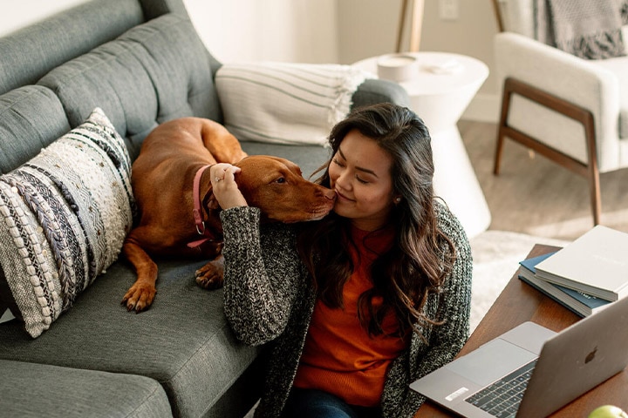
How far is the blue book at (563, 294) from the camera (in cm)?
151.3
